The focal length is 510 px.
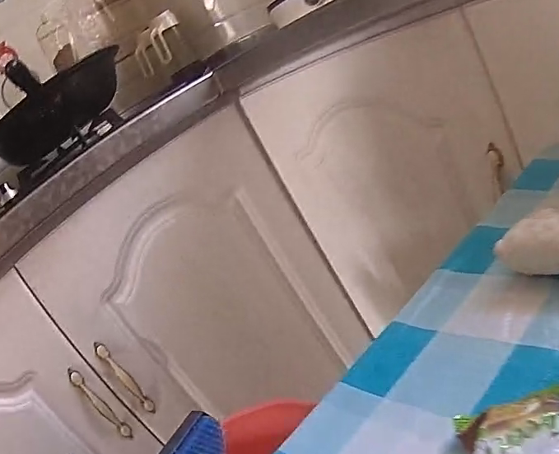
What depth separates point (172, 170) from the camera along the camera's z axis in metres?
0.731

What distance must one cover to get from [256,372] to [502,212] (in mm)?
531

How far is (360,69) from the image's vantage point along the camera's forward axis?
57.6 centimetres

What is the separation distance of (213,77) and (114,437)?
53.4 cm

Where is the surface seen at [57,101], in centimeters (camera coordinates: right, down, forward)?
(-37.8, -20.7, 77.0)

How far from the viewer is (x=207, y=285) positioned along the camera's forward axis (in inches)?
29.76

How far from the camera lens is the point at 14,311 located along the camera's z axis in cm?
59.5

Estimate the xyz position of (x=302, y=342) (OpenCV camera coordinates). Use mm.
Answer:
(36, 194, 849)

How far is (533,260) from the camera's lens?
26.8 centimetres

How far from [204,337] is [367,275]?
0.925 ft

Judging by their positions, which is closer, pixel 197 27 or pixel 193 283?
pixel 193 283

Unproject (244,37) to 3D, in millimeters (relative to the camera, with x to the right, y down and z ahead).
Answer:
(-96, -424, 1097)

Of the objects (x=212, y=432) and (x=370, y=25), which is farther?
(x=370, y=25)

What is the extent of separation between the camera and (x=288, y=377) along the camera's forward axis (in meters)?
0.830

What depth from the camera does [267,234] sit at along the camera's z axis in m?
0.819

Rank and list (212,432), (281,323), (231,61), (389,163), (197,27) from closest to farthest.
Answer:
(212,432) → (389,163) → (231,61) → (281,323) → (197,27)

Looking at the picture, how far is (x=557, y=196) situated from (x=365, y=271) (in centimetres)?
47.8

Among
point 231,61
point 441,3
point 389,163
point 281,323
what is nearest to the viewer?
point 441,3

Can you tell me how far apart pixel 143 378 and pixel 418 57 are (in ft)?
1.806

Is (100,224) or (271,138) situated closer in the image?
(100,224)

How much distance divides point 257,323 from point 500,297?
21.86 inches

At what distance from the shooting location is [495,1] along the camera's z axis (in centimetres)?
40.6

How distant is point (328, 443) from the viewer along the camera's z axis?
0.844 ft
